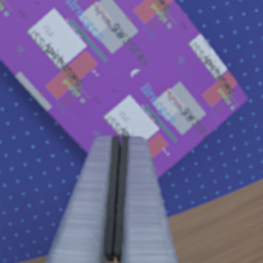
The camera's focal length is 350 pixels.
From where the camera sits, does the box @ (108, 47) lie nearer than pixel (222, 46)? yes
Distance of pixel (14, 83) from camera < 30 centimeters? yes
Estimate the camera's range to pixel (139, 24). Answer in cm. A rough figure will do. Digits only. 15
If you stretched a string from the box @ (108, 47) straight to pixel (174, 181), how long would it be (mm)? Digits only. 92
